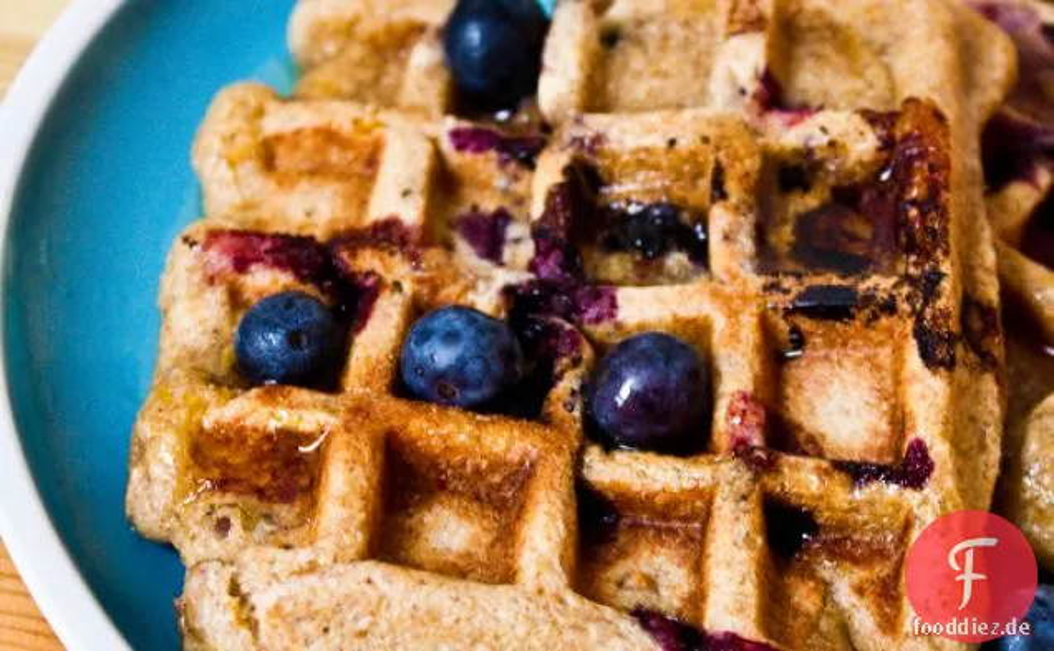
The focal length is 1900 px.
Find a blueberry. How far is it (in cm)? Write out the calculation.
Pixel: (650, 395)
Endpoints: (587, 393), (708, 398)
Span in the image = √((708 - 587)² + (398 - 393)²) = 121 px
Real span ≈ 1.5 cm
Depth = focal length · real span / span in the image = 1900 · 1.5 / 121 = 23.6 cm
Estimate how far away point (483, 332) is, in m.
0.24
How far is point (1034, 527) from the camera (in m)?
0.24
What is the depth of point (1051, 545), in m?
0.24
